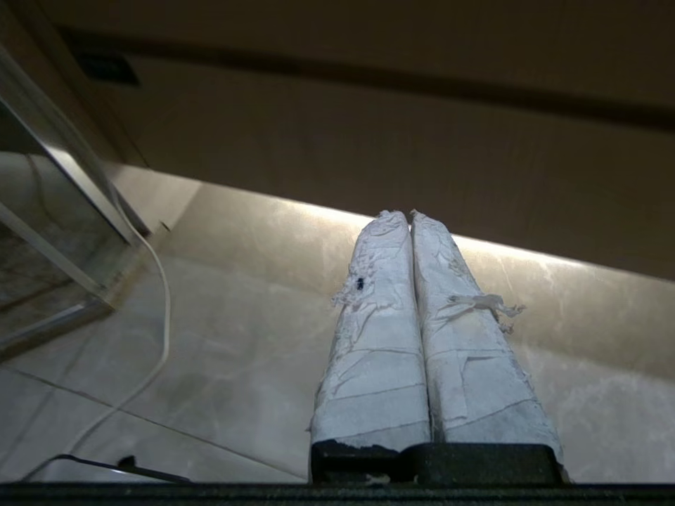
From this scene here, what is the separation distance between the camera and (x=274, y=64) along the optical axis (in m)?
0.586

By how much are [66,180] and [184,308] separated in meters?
0.323

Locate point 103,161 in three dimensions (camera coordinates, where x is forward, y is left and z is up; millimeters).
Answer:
(875, 438, 172)

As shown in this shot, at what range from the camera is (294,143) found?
0.697 meters

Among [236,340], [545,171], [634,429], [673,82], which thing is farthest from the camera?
[236,340]

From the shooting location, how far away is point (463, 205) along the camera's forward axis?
0.676m

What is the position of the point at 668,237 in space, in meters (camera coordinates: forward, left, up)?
(0.593, -0.459, 0.021)

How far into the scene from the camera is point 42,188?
2.710ft

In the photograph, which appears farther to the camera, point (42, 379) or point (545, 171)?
point (42, 379)

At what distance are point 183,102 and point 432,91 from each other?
0.414 meters

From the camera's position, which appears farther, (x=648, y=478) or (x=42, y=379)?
(x=42, y=379)

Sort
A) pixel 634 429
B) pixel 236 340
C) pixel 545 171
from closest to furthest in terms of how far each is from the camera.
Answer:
pixel 545 171 < pixel 634 429 < pixel 236 340

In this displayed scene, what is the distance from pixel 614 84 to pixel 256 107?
46.7cm

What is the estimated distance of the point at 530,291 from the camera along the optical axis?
87.8 cm

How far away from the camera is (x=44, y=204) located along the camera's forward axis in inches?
32.76

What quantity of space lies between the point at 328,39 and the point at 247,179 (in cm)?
35.9

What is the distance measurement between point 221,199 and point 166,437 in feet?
1.810

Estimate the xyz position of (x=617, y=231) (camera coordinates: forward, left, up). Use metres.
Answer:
(0.618, -0.400, 0.031)

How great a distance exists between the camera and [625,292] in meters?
0.848

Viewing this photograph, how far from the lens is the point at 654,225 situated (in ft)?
1.923

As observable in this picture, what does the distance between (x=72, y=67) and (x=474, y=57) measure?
0.620 metres

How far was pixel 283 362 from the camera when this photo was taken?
86.8cm

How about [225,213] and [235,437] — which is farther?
[225,213]
